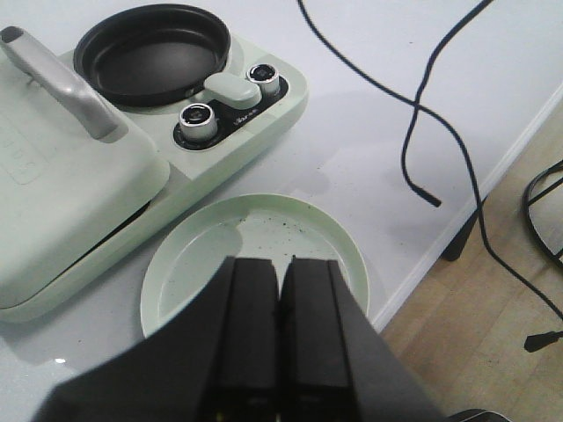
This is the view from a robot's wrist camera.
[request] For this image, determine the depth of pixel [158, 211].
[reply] Approximately 0.362 m.
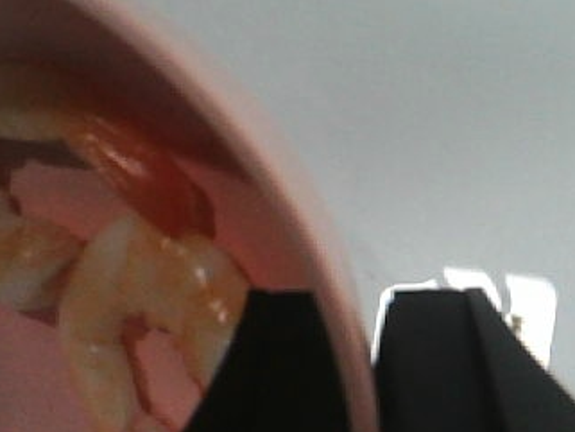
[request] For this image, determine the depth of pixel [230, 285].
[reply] Approximately 0.150 m.
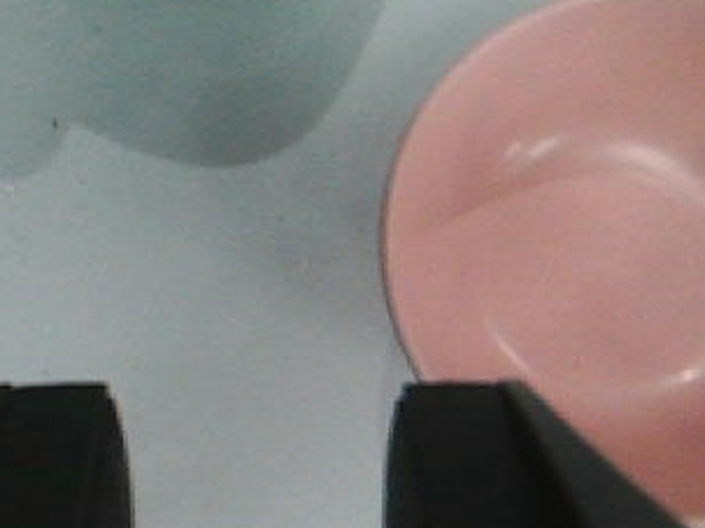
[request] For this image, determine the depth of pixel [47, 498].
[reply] Approximately 0.091 m.
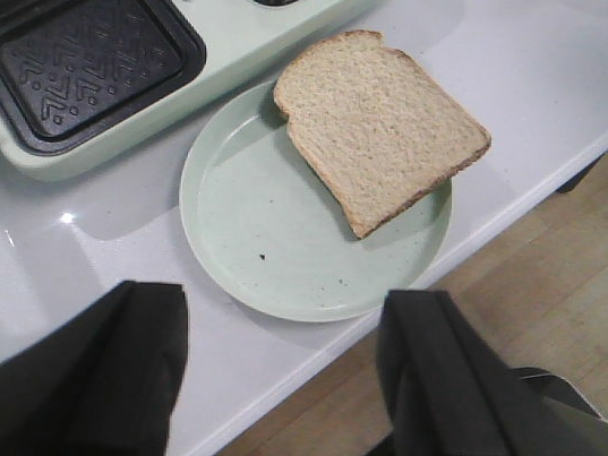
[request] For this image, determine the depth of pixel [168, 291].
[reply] Approximately 0.109 m.
